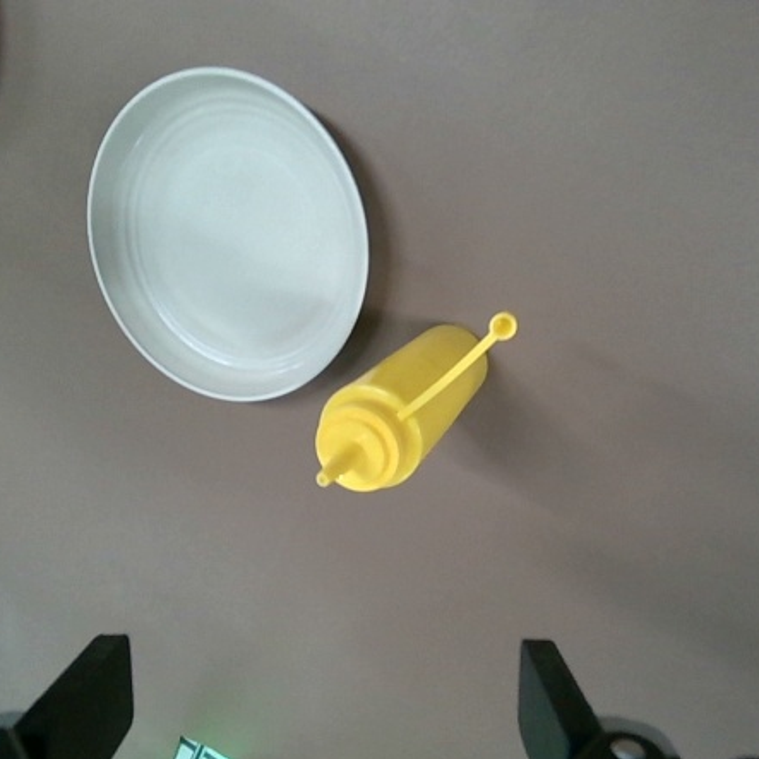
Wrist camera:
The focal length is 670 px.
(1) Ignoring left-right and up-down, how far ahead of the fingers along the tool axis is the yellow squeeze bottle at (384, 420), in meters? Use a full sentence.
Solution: To be level with the yellow squeeze bottle at (384, 420), the gripper must still advance 0.107 meters.
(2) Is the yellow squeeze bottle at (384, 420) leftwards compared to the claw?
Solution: no
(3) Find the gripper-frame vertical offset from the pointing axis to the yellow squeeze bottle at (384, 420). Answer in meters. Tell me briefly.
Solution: You'd move 0.045 meters up.
